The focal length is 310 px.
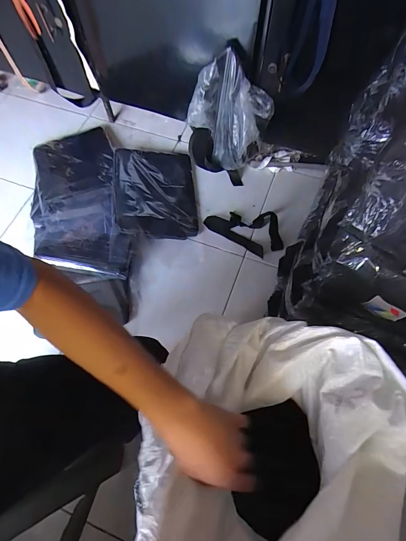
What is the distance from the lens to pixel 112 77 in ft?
3.76

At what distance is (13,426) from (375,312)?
0.59m

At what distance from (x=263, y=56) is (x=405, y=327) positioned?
2.374 feet

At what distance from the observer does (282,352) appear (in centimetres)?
44.2

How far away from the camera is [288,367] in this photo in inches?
16.49

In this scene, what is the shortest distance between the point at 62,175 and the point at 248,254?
0.69 metres

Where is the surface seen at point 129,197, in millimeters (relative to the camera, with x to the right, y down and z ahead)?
(-240, -239, 1007)

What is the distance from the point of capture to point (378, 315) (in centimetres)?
56.9

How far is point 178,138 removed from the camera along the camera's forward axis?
120.2cm

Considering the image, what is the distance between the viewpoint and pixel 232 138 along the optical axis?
918 mm

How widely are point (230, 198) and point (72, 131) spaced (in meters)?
0.80

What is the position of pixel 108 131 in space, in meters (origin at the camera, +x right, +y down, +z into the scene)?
(-0.383, -0.566, 1.253)

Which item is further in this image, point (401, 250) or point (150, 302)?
point (150, 302)

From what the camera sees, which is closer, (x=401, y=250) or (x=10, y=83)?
(x=401, y=250)

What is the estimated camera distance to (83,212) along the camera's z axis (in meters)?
0.98

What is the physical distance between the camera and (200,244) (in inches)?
40.34

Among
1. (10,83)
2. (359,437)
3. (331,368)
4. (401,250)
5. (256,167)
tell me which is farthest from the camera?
(10,83)

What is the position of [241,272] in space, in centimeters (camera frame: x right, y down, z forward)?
(12.7, 0.7, 100.9)

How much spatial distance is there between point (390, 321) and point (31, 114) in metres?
1.66

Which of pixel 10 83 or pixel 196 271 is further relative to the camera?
pixel 10 83

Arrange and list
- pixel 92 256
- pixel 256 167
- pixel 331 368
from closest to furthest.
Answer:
pixel 331 368
pixel 92 256
pixel 256 167

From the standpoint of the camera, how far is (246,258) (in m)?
1.02

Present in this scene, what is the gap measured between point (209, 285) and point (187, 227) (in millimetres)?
207
